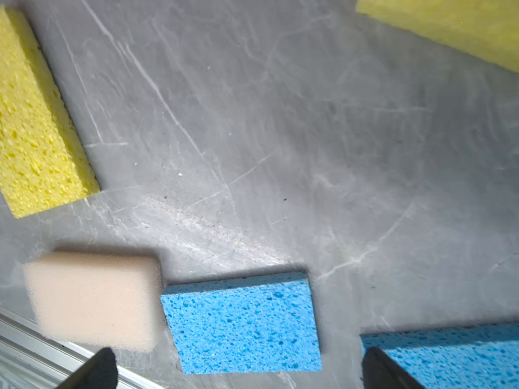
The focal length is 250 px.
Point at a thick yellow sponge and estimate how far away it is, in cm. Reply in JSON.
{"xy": [515, 36], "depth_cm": 13.0}
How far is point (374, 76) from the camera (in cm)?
15.3
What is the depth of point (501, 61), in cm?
13.8
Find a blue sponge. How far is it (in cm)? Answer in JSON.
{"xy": [241, 324], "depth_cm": 20.3}
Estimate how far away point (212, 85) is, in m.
0.17
